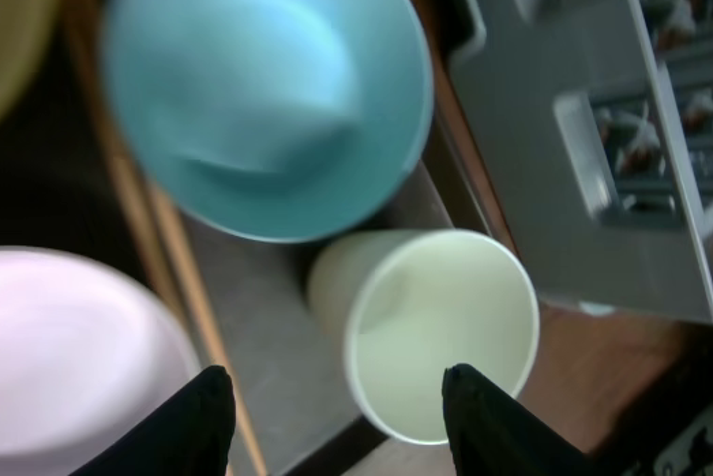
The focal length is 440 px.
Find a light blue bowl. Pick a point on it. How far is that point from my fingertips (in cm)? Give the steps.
Where the fingertips would meet: pixel (330, 388), depth ≈ 9.5 cm
Light blue bowl: pixel (269, 75), depth ≈ 20.2 cm
Forward = object depth - fingertip depth = 20.2 - 9.5 = 10.7 cm
Right of the fingertips ≈ -2.9 cm
Down from the fingertips ≈ -10.5 cm
Total distance = √(forward² + right² + down²) = √(10.7² + (-2.9)² + (-10.5)²) = 15.3 cm
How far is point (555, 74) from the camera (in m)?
0.183
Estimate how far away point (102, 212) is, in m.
0.187
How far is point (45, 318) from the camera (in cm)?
18.2
